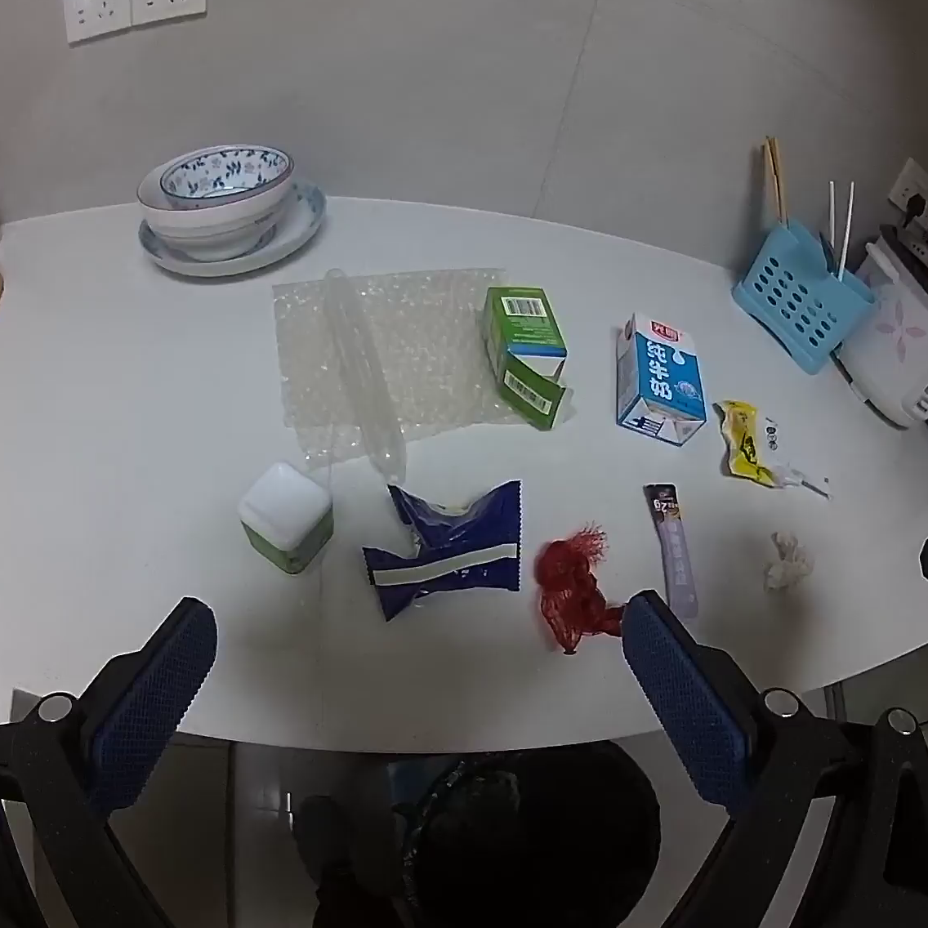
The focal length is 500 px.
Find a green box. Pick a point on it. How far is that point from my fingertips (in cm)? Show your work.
Where the fingertips would meet: at (416, 598), depth ≈ 13.1 cm
Green box: at (524, 341), depth ≈ 34.7 cm
Ahead = object depth − fingertip depth = 34.7 − 13.1 = 21.6 cm
Right of the fingertips ≈ 7.7 cm
Down from the fingertips ≈ -12.5 cm
Distance = √(ahead² + right² + down²) = √(21.6² + 7.7² + (-12.5)²) = 26.1 cm
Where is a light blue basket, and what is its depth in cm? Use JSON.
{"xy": [787, 292], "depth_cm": 46.3}
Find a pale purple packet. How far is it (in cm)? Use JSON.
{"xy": [660, 495], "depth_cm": 35.4}
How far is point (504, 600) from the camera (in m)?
0.301
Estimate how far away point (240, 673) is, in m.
0.258
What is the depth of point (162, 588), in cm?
27.7
